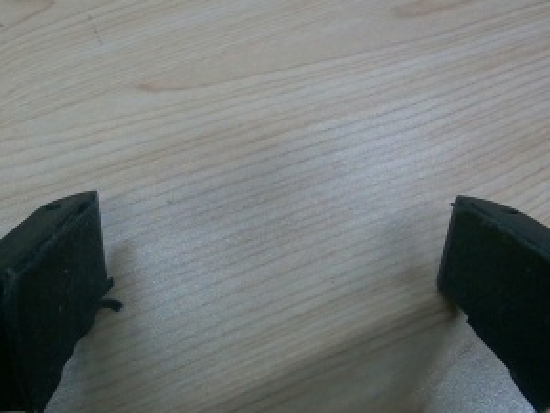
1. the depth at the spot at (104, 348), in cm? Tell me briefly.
From the lens, the spot at (104, 348) is about 11.9cm away.
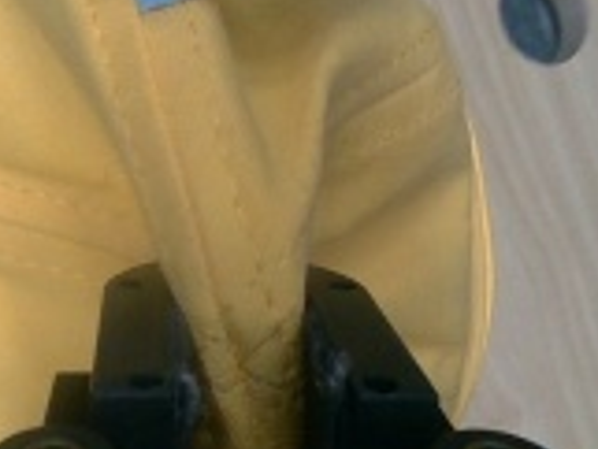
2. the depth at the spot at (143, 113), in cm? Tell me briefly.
From the lens, the spot at (143, 113) is about 9.2cm away.
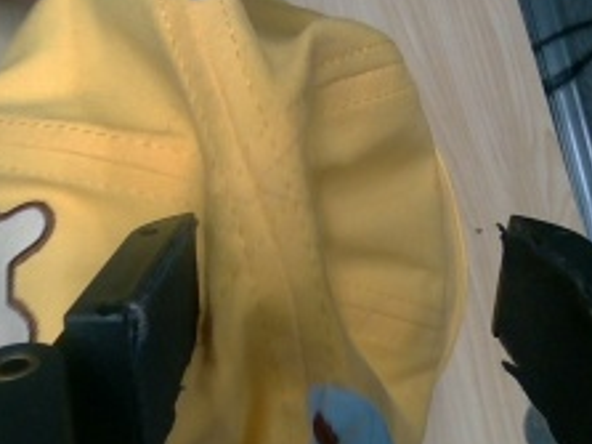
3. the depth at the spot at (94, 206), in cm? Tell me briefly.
From the lens, the spot at (94, 206) is about 11.5cm away.
